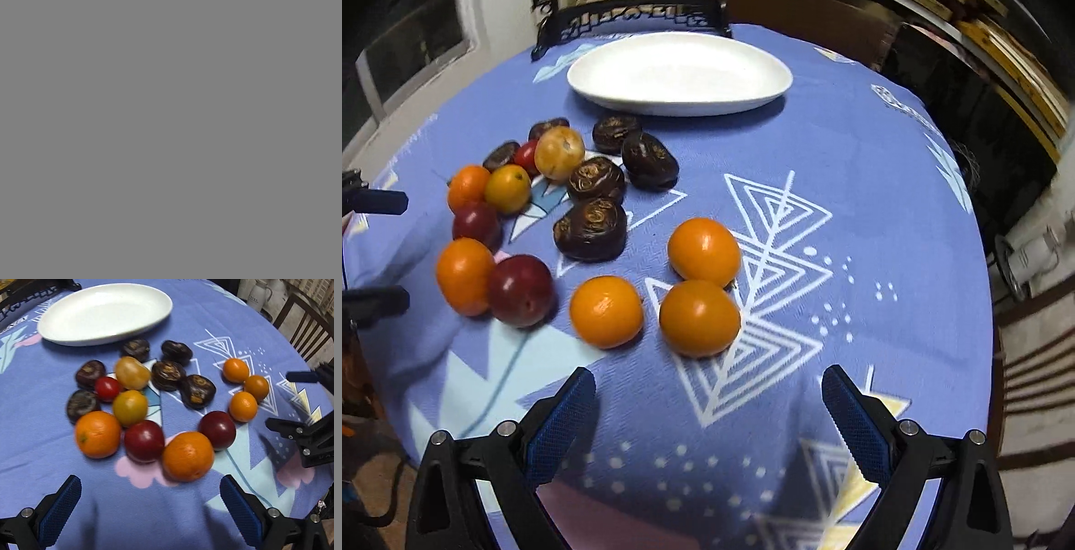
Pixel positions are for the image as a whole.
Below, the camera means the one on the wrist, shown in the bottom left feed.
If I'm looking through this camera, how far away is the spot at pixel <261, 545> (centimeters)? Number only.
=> 5.0
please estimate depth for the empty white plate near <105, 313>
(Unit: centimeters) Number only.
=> 27.8
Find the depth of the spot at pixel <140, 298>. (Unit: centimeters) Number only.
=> 31.4
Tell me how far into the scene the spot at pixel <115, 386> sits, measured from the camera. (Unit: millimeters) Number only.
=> 179
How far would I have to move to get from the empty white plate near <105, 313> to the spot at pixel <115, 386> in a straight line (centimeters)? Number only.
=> 20.6
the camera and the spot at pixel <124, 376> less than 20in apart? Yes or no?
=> yes
